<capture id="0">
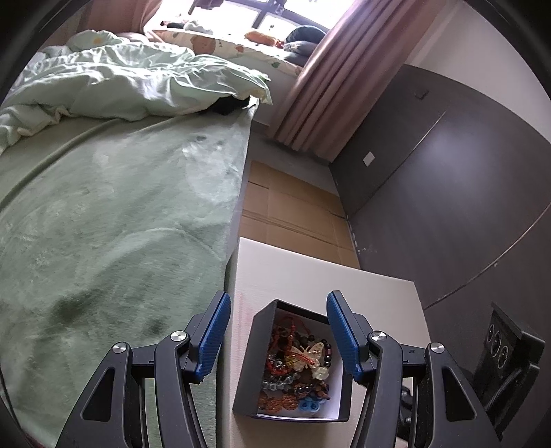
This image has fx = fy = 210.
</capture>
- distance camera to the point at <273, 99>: 53.3 inches
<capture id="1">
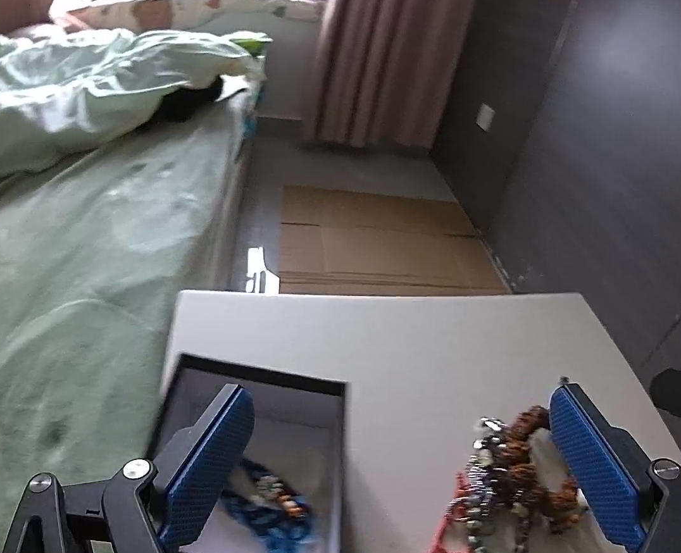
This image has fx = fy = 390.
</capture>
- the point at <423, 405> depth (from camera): 11.1 inches
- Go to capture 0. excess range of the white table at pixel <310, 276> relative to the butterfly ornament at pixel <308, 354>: 4.7 inches
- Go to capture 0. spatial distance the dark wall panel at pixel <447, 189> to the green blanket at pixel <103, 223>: 43.8 inches
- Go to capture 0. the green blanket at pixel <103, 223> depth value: 8.1 inches
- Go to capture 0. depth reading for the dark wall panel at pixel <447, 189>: 27.3 inches
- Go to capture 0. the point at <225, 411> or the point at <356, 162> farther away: the point at <356, 162>
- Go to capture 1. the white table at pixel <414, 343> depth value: 13.0 inches
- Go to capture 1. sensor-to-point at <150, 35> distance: 31.7 inches
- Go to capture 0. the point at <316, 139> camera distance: 60.2 inches
